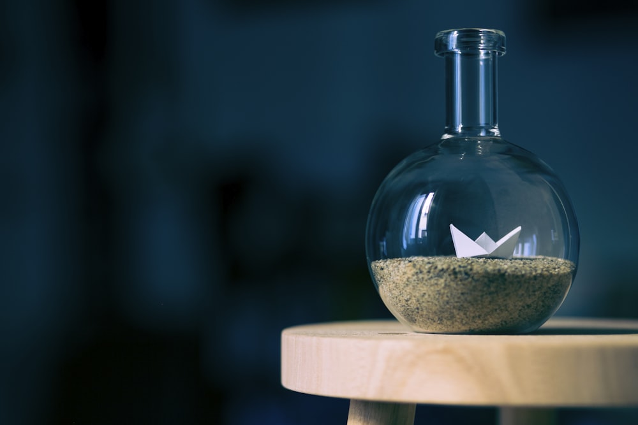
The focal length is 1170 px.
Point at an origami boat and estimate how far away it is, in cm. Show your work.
Position in the image: (484, 244)
Endpoints: (454, 243), (515, 245)
Size in pixels = sqrt((515 - 454)^2 + (245 - 243)^2) = 61 px
True size: about 3.3 cm
Depth = focal length * true size / size in pixels = 1170 * 3.3 / 61 = 63.3 cm
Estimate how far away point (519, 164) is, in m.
0.657
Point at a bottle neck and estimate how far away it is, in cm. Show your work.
Position in the image: (471, 94)
Endpoints: (471, 51), (471, 136)
Size in pixels = 136 - 51 = 85 px
True size: about 4.9 cm
Depth = focal length * true size / size in pixels = 1170 * 4.9 / 85 = 67.4 cm
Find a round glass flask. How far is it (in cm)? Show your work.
Position in the image: (473, 215)
Endpoints: (467, 28), (473, 332)
Size in pixels = sqrt((473 - 467)^2 + (332 - 28)^2) = 304 px
True size: about 16.7 cm
Depth = focal length * true size / size in pixels = 1170 * 16.7 / 304 = 64.3 cm
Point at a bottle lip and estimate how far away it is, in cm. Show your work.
Position in the image: (469, 41)
Endpoints: (434, 41), (504, 40)
Size in pixels = sqrt((504 - 434)^2 + (41 - 40)^2) = 70 px
True size: about 4.1 cm
Depth = focal length * true size / size in pixels = 1170 * 4.1 / 70 = 68.5 cm
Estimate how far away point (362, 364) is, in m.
0.586
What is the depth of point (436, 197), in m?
0.642
